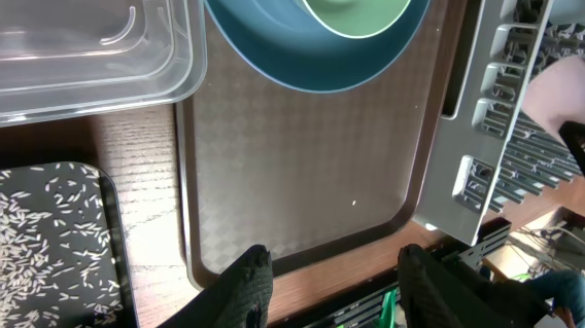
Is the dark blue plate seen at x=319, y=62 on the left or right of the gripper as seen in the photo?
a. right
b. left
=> b
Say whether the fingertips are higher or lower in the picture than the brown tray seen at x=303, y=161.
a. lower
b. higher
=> a
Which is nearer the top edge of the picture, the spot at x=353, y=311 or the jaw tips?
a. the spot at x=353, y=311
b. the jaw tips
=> b
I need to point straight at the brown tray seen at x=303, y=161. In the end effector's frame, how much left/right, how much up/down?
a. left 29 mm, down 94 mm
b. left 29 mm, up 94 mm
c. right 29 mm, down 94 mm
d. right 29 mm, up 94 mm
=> a
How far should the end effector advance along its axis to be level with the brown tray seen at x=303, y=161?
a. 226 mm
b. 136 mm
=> a
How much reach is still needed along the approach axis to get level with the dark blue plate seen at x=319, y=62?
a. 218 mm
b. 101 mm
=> a
